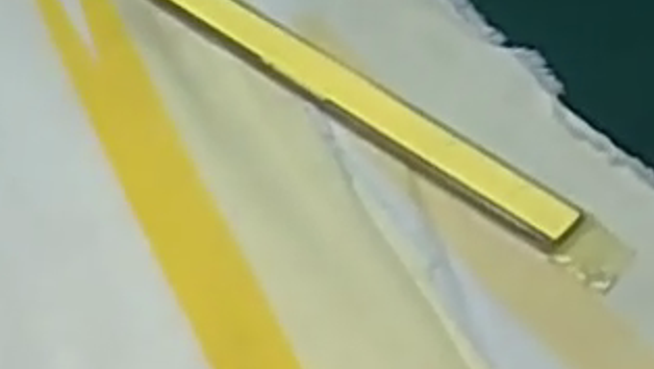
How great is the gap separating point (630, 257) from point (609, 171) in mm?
24

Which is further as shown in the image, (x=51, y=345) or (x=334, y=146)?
(x=334, y=146)

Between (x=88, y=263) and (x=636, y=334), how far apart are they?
0.121 metres

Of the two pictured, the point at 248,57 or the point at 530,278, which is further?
the point at 248,57

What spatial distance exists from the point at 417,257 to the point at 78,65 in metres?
0.101

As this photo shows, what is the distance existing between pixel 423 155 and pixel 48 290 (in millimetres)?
92

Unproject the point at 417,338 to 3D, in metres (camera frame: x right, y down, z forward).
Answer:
(0.019, 0.033, 0.260)

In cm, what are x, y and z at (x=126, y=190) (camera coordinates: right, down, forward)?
(-4.7, 0.1, 28.3)

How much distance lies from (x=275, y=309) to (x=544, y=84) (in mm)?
91

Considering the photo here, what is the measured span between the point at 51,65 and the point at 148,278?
7.1 centimetres

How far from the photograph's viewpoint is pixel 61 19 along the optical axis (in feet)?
1.034

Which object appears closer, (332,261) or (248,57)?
(332,261)

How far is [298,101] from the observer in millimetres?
299

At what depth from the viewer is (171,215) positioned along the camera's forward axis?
278mm

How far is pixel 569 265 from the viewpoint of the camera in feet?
0.890

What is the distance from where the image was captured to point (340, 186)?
0.284 m

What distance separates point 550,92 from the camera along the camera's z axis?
0.299 metres

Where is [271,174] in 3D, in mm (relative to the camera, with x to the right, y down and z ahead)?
(-13, -2, 286)

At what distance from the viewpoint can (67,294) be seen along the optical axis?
268 millimetres

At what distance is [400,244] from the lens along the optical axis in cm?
27.5

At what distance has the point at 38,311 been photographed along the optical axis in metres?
0.266
